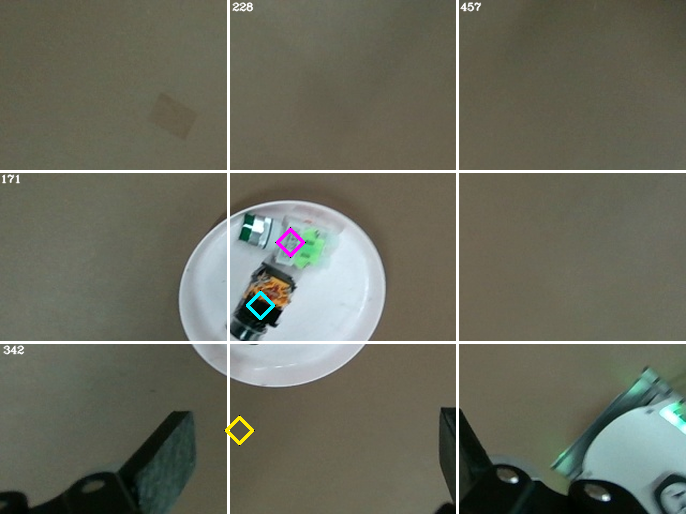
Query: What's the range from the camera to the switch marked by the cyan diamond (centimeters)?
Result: 35.9 cm.
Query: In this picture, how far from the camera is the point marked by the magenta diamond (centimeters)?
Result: 34.5 cm.
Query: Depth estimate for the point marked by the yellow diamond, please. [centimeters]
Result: 43.4 cm.
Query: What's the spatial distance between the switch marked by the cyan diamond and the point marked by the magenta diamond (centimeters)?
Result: 6.2 cm.
